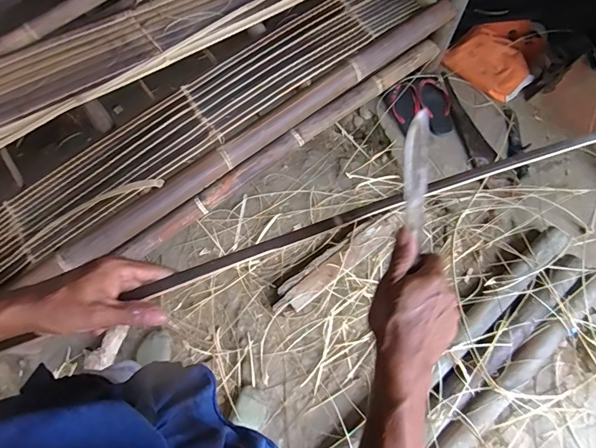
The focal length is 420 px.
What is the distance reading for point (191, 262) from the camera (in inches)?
53.94

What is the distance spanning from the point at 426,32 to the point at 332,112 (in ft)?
1.117

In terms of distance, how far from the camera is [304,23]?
4.044 feet

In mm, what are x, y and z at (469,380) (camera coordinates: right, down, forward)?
(451, 413, 1105)

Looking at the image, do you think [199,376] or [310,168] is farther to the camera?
[310,168]

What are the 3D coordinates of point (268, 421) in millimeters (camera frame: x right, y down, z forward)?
(-84, 554, 1178)

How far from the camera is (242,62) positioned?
117.8 cm

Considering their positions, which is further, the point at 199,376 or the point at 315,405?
the point at 315,405

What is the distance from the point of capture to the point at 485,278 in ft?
4.077

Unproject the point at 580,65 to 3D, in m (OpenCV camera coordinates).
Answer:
(0.860, -0.481, 1.274)

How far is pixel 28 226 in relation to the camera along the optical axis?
109.4cm

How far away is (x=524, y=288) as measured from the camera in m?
1.179

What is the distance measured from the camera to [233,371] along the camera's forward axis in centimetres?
124.5

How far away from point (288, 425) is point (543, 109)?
1.265 meters

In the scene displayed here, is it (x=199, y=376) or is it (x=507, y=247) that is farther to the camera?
(x=507, y=247)

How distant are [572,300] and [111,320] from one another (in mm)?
1206

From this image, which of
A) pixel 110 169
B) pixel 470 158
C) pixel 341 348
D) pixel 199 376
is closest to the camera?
pixel 199 376

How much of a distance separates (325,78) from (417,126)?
0.773 m

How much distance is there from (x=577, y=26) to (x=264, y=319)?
1.286 m

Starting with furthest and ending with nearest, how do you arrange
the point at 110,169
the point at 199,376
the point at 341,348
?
the point at 341,348 > the point at 110,169 > the point at 199,376

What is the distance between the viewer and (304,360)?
1.237 meters

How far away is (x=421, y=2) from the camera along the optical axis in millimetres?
1208

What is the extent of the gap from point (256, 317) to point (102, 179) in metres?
0.589
